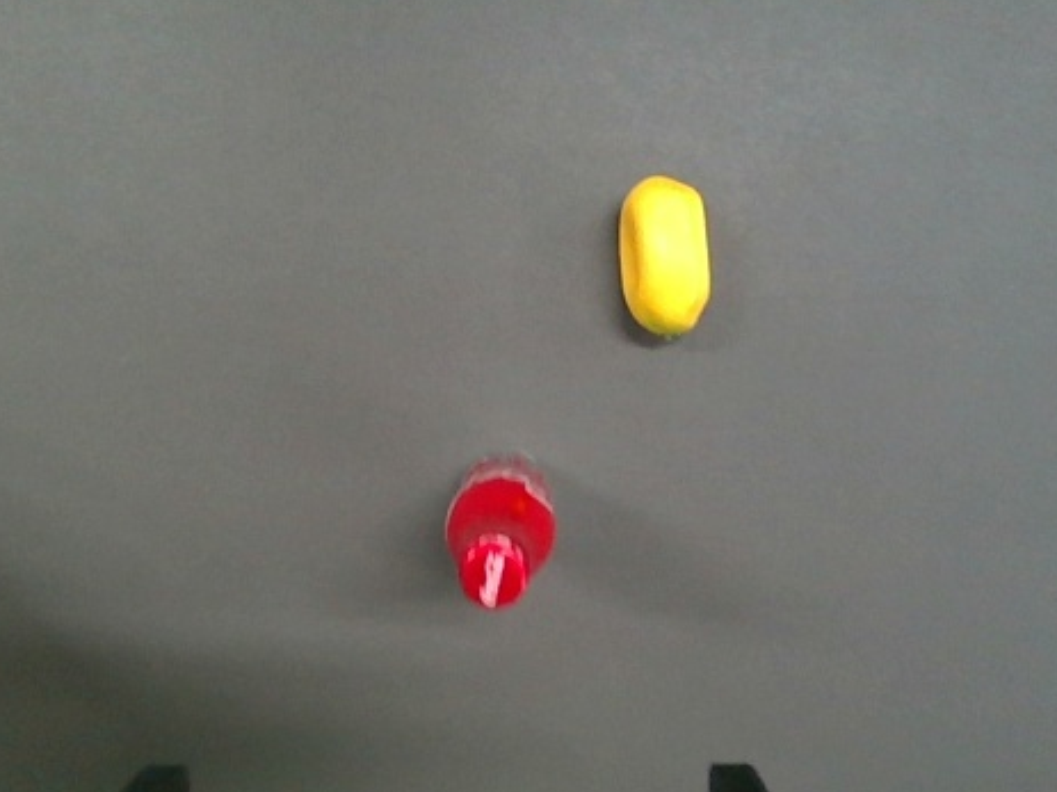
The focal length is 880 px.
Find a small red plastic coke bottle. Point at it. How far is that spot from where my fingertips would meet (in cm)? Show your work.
Where the fingertips would meet: pixel (440, 782), depth: about 15.5 cm
Small red plastic coke bottle: pixel (501, 514), depth: about 37.7 cm
Ahead = object depth - fingertip depth = 37.7 - 15.5 = 22.2 cm
Right of the fingertips: about 1.2 cm
Down from the fingertips: about -3.8 cm
Straight-line distance = sqrt(ahead^2 + right^2 + down^2) = sqrt(22.2^2 + 1.2^2 + (-3.8)^2) = 22.6 cm
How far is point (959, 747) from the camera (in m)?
0.546
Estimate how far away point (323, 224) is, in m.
0.501
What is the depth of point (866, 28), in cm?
47.9
